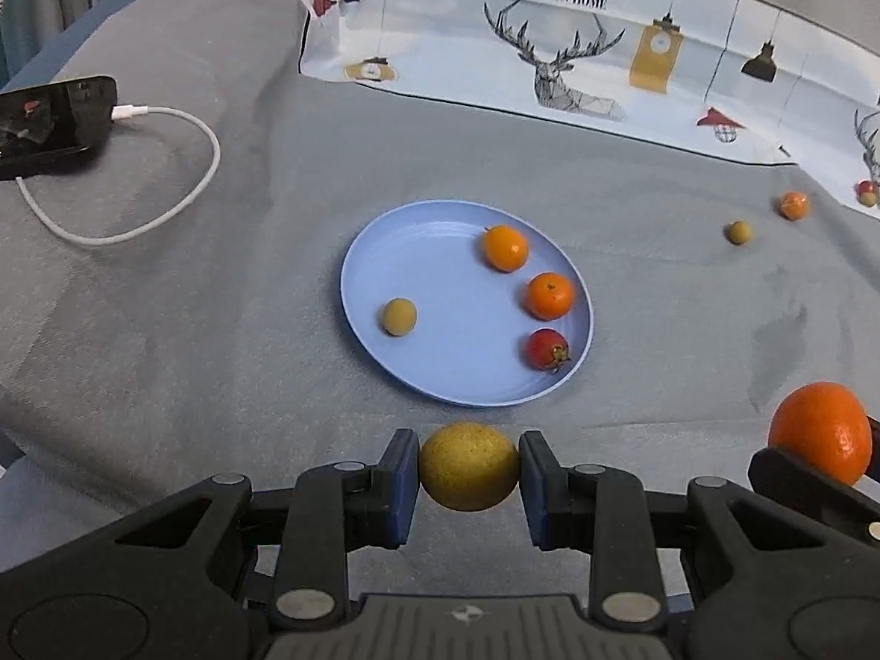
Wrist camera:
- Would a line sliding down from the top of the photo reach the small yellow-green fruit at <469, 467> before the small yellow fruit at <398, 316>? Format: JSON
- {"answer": "no"}
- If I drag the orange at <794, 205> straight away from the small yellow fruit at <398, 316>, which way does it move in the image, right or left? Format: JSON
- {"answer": "right"}
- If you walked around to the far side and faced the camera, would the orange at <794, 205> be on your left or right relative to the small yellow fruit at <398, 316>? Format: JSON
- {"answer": "left"}
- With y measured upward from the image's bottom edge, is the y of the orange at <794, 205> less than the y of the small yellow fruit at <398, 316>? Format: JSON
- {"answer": "no"}
